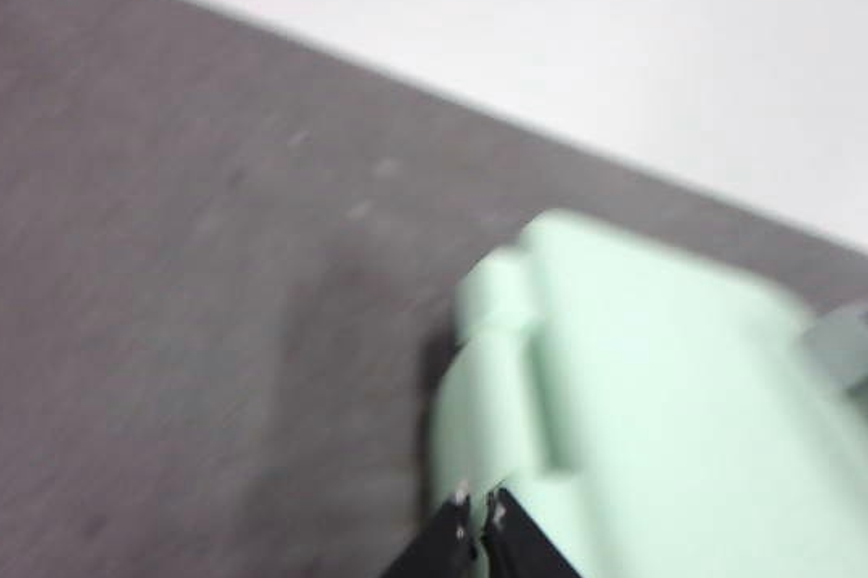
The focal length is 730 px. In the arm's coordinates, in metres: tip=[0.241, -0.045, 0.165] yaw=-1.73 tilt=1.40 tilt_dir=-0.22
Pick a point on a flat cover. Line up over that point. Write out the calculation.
Flat cover: pixel (680, 483)
Spot straight below the gripper: below the picture
Error right in the picture ≈ 0.085 m
Error up in the picture ≈ 0.089 m
Picture right, in the arm's axes = (cos(yaw), sin(yaw)) = (cos(-1.73), sin(-1.73)) = (-0.159, -0.987)
Picture up, in the arm's axes = (-sin(yaw), cos(yaw)) = (0.987, -0.159)
Move = error right × picture right + error up × picture up = 0.085 × (-0.159, -0.987) + 0.089 × (0.987, -0.159) = (0.074, -0.098) m
New position = tip + move = (0.241, -0.045) + (0.074, -0.098) = (0.315, -0.143) m
Length of the move = √(0.074² + (-0.098)²) = 0.123 m
Lined up already (within 0.02 m)? 0.123 ≥ 0.02, so no
